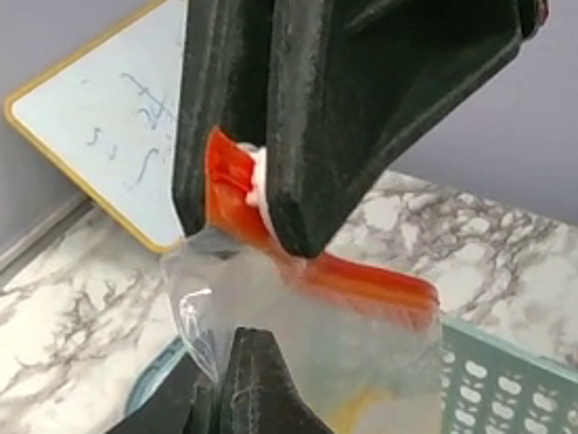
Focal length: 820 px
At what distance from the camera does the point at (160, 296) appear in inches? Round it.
30in
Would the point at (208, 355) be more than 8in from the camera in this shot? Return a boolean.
False
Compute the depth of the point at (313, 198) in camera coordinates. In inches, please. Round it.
5in
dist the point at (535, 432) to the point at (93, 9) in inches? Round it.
23in
